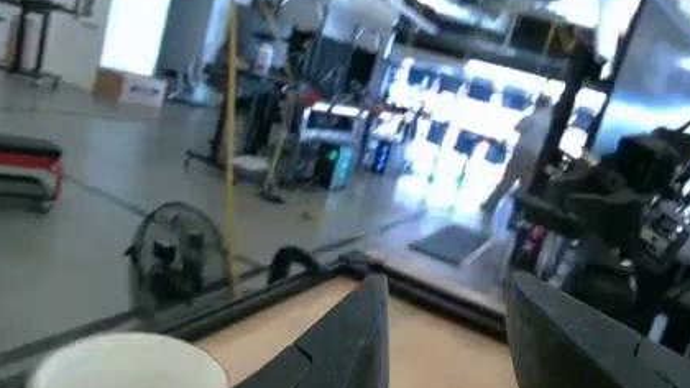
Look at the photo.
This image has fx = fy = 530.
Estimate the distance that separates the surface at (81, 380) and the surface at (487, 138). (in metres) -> 5.21
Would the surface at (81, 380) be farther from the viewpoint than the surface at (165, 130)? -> no
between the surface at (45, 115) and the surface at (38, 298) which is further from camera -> surface at (45, 115)
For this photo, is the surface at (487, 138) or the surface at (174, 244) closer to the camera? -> surface at (174, 244)
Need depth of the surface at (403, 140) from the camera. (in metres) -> 5.52
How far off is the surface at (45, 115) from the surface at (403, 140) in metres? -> 3.41
